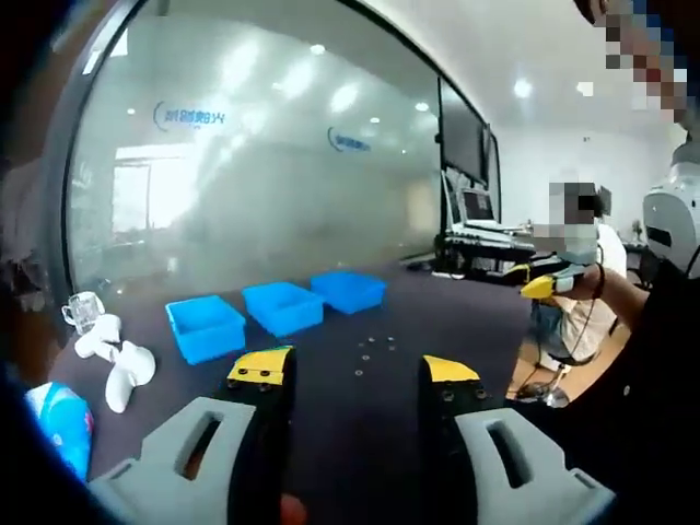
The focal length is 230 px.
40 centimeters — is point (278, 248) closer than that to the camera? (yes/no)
no
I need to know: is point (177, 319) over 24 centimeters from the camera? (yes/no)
yes
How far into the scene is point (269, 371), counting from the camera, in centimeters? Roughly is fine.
Close to 8 centimeters.
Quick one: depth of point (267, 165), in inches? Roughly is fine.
26 inches.
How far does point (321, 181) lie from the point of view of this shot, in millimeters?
Around 832 millimeters.
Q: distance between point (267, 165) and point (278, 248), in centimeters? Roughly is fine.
About 28 centimeters.
